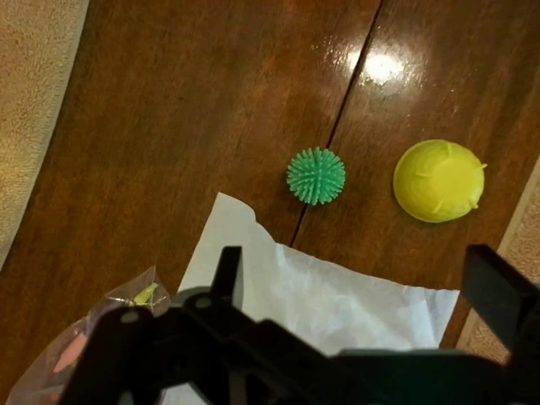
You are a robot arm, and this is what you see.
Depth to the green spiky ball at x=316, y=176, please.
Roughly 26.2 cm

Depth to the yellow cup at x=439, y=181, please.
Roughly 25.6 cm

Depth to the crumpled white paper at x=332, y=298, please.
Roughly 26.7 cm

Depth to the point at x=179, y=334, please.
Roughly 11.1 cm

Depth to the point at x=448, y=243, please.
Roughly 29.1 cm

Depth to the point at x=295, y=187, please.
Roughly 27.0 cm

